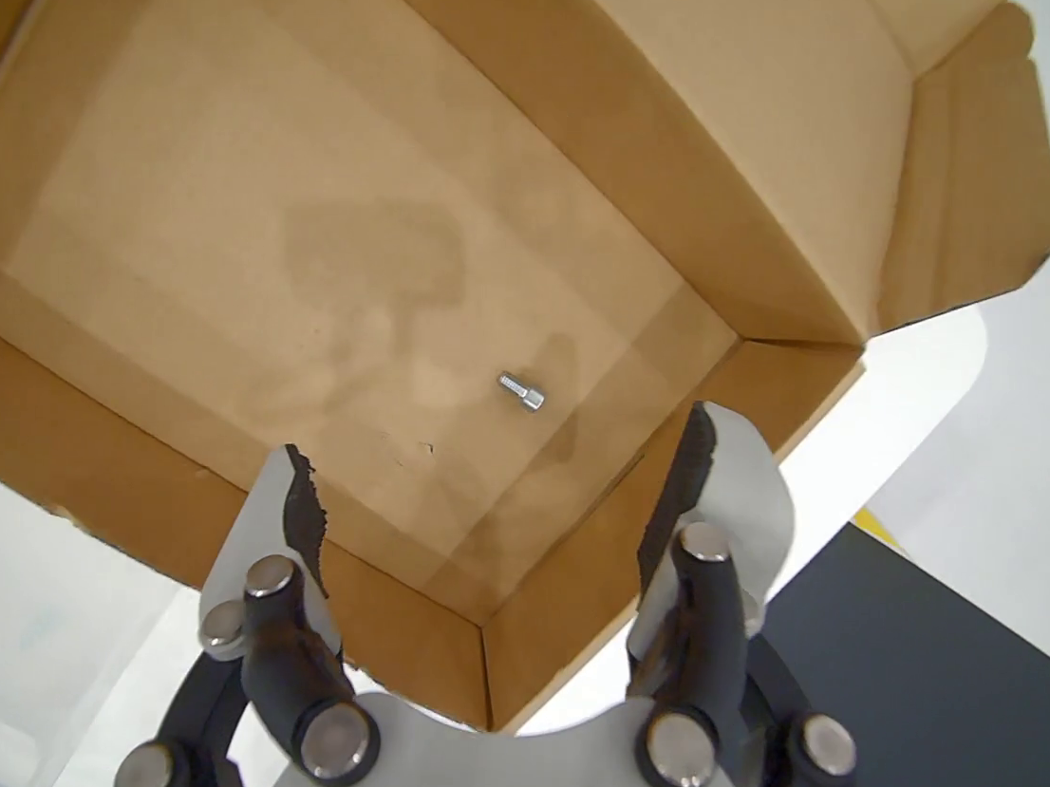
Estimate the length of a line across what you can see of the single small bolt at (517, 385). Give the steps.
Actual span ≈ 2.3 cm
Opposite edges: (502, 373), (541, 406)
Span in the image = √((541 − 502)² + (406 − 373)²) = 51 px
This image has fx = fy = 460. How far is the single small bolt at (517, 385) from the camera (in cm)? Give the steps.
Depth = focal length × actual span ÷ span in the image = 460 × 2.3 ÷ 51 = 20.7 cm
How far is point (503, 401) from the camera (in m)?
0.213
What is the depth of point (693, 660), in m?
0.068
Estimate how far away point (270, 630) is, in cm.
7.3
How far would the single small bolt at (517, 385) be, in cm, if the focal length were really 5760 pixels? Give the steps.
Depth = focal length × actual span ÷ span in the image = 5760 × 2.3 ÷ 51 = 259.8 cm
